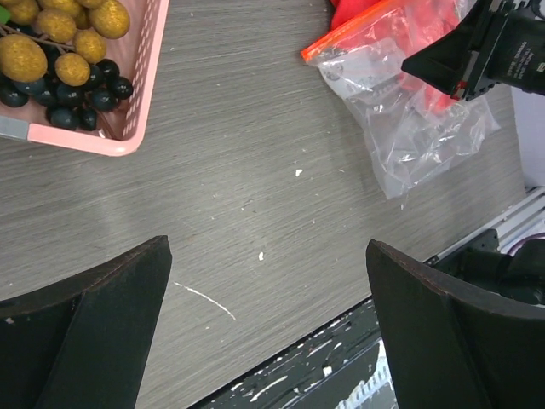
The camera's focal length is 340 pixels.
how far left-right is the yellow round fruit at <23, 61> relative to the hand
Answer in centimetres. left: 15.1
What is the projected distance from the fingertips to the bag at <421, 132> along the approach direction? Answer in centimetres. 29.9
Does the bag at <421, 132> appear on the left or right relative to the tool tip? right
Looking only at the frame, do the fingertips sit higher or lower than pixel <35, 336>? higher
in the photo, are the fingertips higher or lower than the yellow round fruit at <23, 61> lower
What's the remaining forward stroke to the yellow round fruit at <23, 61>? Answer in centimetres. 11.4
